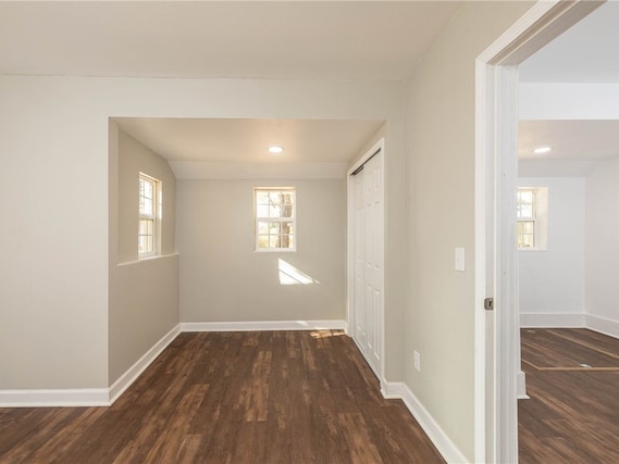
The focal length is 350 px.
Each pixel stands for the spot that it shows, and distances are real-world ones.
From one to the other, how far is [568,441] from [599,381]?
131 cm

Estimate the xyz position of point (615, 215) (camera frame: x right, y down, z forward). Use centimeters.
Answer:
(398, -21, 454)

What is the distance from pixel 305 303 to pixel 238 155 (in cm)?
211

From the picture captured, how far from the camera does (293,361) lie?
11.6 feet

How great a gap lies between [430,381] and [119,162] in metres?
3.00

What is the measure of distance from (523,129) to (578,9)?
7.97 ft

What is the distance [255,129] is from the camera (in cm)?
306

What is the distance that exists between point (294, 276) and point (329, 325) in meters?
0.81

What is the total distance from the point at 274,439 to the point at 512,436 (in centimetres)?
134

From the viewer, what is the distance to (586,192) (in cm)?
492

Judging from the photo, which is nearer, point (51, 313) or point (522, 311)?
point (51, 313)

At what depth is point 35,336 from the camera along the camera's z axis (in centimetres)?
265

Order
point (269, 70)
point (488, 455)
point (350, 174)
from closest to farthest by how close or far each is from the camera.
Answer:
1. point (488, 455)
2. point (269, 70)
3. point (350, 174)

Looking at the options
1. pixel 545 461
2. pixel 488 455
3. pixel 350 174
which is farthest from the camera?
pixel 350 174

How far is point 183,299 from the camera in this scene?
4.63m

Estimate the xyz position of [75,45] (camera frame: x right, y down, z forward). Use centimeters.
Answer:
(-150, -120, 225)

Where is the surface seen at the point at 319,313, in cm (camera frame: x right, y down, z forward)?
(13, 110, 470)

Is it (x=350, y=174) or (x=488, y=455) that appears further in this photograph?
(x=350, y=174)

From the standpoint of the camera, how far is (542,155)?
446 centimetres

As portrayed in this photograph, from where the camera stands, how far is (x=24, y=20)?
2001 millimetres

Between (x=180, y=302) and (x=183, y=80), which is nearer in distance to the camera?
(x=183, y=80)

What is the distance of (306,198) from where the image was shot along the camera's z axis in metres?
4.74

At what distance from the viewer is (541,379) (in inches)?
123
